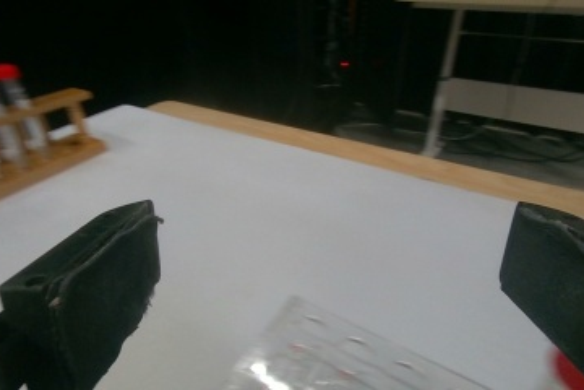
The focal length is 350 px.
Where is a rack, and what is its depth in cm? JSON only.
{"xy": [77, 147], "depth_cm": 47.9}
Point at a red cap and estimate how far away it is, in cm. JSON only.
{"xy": [5, 70], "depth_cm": 37.7}
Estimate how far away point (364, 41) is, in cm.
201.1
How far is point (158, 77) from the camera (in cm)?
151.6
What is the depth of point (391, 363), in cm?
15.9
